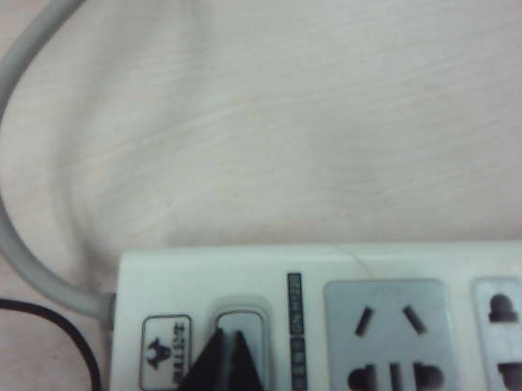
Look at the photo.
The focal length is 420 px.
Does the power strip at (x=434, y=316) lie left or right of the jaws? right
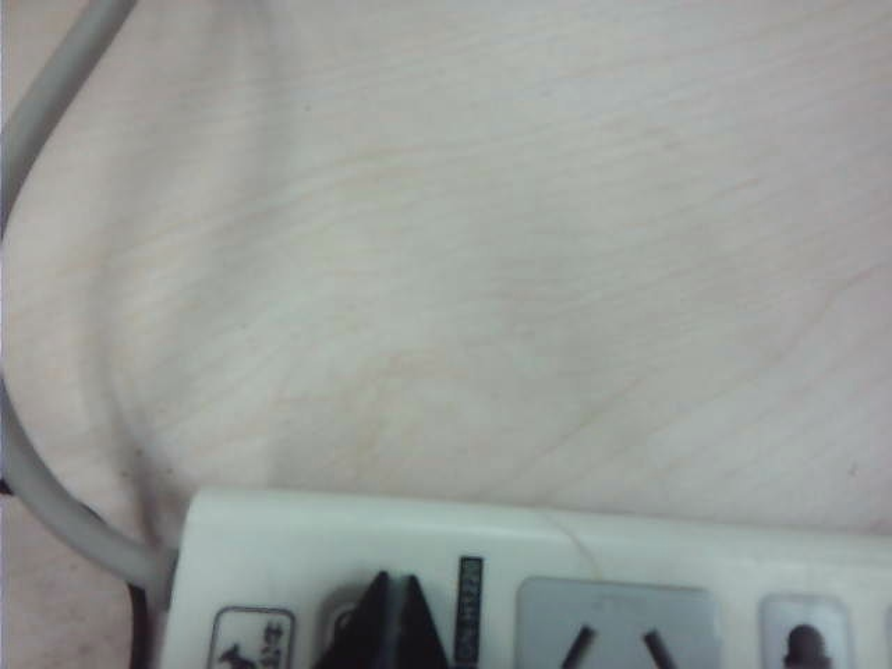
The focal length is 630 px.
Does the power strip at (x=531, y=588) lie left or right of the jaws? right
